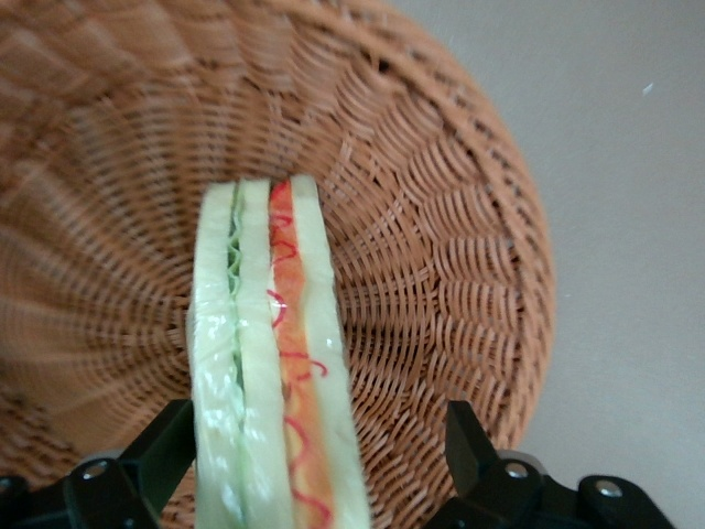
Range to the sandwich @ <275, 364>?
14.1 cm.
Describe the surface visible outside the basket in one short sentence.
It is a plain, smooth grey surface.
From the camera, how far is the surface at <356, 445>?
Maybe 13.9 cm.
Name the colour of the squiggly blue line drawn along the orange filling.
The squiggly line along the orange filling is red, not blue.
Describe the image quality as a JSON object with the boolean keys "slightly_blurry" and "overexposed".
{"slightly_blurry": true, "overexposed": false}
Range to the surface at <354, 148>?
Close to 19.4 cm.
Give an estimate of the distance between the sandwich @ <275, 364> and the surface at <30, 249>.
Just about 13.8 cm.
